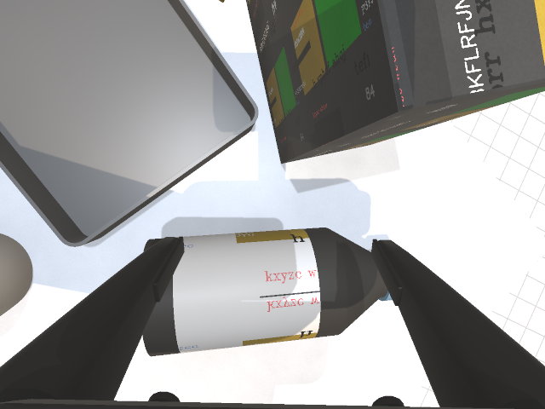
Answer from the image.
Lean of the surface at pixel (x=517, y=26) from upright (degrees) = 90
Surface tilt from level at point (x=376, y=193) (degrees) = 0
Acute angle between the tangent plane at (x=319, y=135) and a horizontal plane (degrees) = 90
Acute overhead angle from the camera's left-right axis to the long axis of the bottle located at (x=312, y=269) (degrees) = 3
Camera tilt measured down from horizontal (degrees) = 81
